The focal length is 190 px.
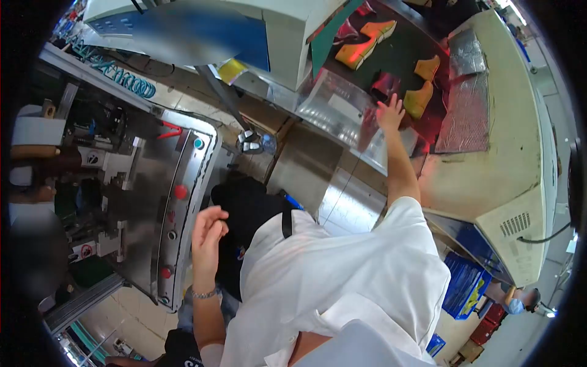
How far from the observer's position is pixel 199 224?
30.2cm

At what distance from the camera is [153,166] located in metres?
0.454

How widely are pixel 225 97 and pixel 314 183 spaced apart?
906 millimetres

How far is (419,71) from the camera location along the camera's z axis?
666 mm

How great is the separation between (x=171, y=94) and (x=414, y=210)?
1.852 m

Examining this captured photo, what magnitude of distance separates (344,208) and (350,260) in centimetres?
126.6

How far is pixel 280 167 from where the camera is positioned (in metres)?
1.291

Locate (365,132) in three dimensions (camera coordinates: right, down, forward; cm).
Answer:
(28.3, -22.0, 71.0)

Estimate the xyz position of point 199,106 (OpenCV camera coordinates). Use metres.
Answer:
(-0.795, -0.658, 1.300)

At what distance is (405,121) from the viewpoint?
0.650 meters

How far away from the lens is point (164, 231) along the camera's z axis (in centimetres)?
45.9

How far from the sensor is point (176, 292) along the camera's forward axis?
47.8cm

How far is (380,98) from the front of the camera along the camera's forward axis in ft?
1.989

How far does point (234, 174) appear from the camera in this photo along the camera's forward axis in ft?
3.620

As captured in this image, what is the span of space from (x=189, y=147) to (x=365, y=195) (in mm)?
1343

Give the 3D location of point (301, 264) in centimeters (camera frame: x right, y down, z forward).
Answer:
(0.8, 12.9, 29.3)

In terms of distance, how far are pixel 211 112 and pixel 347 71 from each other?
109.0cm
